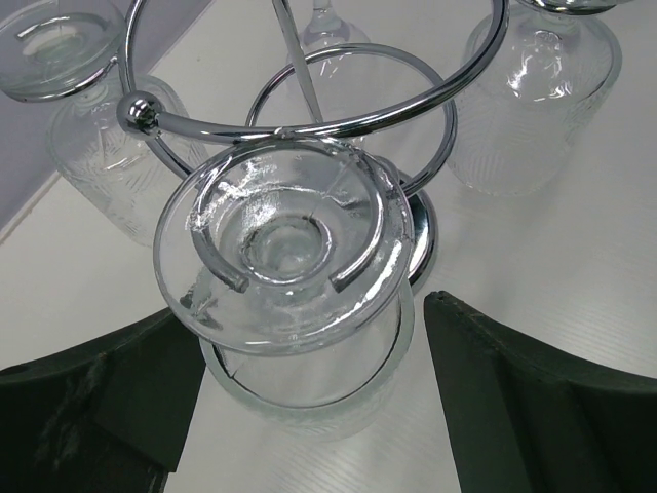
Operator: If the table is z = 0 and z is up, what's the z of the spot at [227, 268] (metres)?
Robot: Its height is 0.250m.
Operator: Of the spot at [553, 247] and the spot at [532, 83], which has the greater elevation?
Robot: It's the spot at [532, 83].
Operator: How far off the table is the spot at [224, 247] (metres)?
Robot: It's 0.250m up.
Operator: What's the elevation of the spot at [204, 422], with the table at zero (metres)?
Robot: It's 0.000m up.
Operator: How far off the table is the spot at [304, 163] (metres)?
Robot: Its height is 0.250m.
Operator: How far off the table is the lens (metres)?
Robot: The camera is at 0.332m.
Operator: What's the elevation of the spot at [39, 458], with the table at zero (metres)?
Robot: It's 0.265m up.
